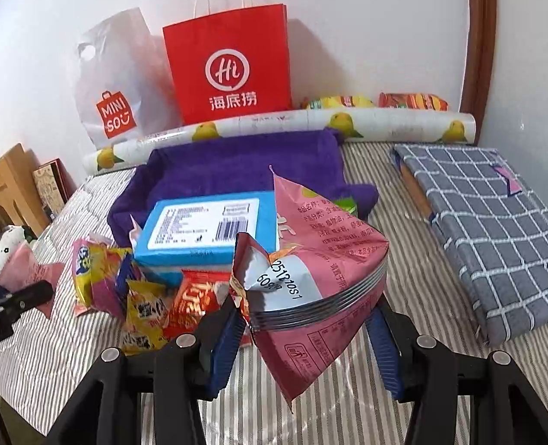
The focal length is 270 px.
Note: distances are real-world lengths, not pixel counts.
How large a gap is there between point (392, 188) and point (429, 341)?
330 mm

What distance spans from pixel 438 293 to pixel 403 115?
347 millimetres

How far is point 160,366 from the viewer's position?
0.215ft

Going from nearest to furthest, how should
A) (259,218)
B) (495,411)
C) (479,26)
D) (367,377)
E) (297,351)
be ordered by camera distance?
(495,411) → (297,351) → (367,377) → (259,218) → (479,26)

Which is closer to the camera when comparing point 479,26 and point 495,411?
point 495,411

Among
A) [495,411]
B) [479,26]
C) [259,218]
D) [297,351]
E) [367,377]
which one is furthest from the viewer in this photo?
[479,26]

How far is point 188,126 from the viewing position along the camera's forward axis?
46.5 centimetres

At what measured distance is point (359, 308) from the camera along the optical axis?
0.089 metres

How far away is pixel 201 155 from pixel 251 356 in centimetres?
36.9

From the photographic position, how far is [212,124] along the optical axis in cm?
45.5

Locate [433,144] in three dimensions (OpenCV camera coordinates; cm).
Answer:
(31.7, -16.0, 44.9)

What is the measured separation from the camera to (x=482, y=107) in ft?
1.557

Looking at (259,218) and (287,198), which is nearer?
(287,198)

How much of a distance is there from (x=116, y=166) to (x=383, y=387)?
60.4 centimetres

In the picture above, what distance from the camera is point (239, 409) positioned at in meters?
0.177

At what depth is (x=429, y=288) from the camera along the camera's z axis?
23.4 centimetres

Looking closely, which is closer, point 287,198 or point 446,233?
point 287,198

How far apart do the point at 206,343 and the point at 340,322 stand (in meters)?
0.047

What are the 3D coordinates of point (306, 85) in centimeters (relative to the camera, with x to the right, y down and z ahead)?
(6.9, -31.7, 55.4)

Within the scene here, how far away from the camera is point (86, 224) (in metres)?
0.397

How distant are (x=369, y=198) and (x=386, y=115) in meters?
0.237

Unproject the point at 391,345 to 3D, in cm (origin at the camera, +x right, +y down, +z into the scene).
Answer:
(3.8, 4.1, 7.4)

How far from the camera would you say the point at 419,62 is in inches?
18.99
